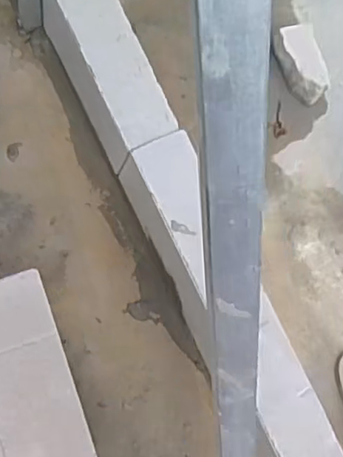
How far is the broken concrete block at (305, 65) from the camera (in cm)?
120.6
